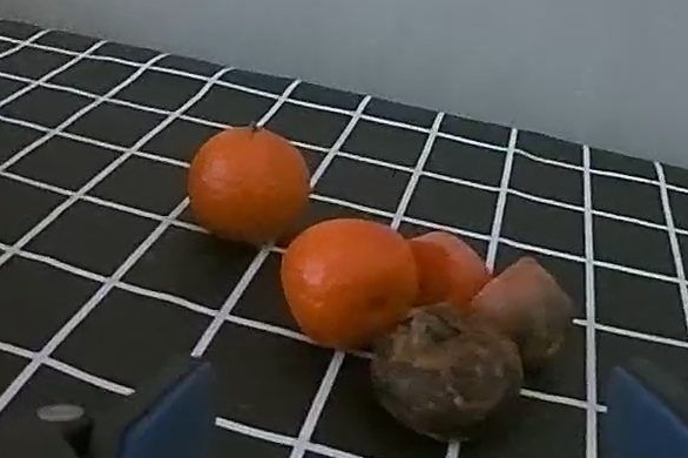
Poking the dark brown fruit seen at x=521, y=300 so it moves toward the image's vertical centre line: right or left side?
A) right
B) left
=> A) right
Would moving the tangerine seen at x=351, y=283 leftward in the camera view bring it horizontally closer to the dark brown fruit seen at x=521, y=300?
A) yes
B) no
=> B) no
